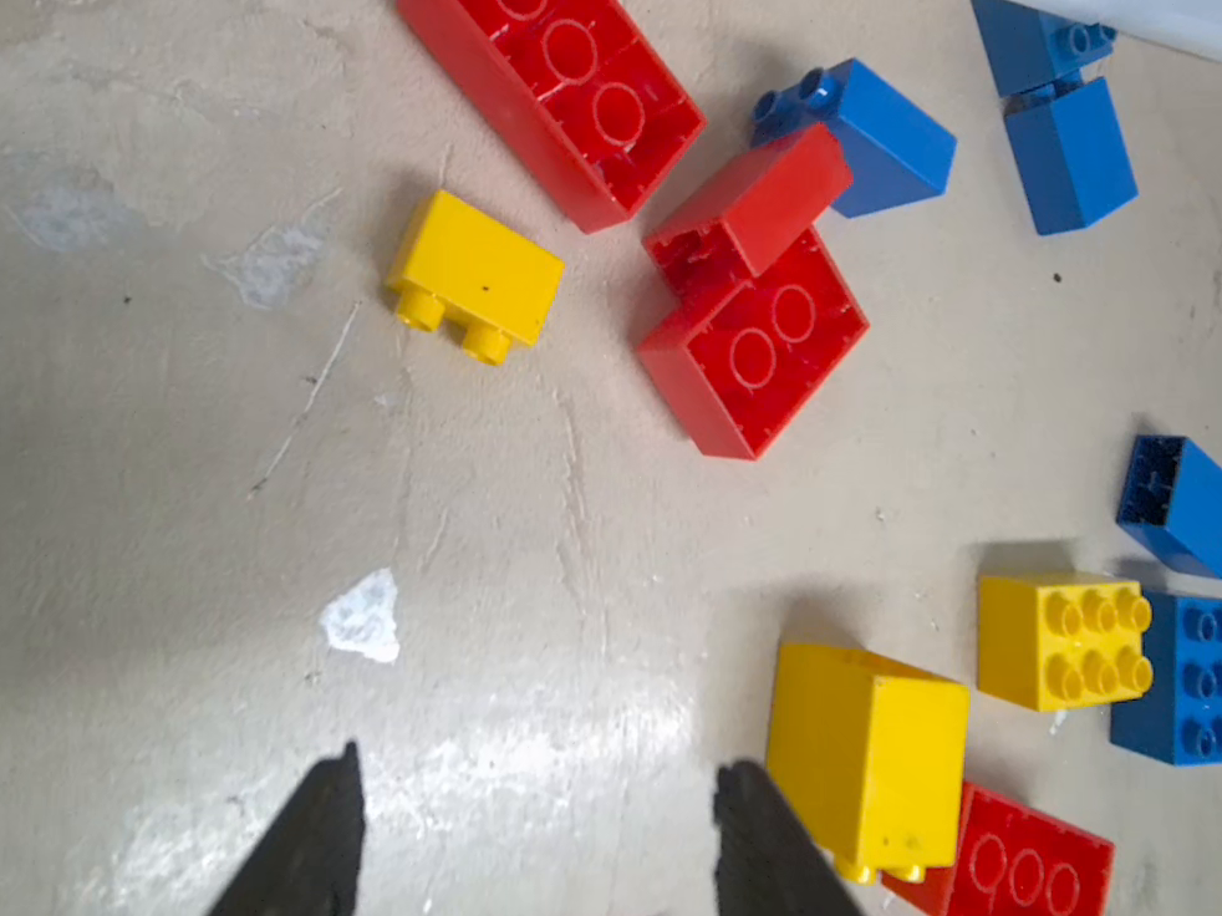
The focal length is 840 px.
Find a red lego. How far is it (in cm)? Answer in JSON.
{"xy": [514, 13], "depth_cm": 17.1}
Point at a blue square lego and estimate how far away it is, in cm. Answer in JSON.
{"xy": [896, 148], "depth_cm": 20.2}
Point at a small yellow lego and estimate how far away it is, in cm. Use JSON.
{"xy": [473, 273], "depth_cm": 17.2}
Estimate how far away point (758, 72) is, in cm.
22.7
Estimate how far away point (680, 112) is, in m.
0.19
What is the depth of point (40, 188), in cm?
15.2
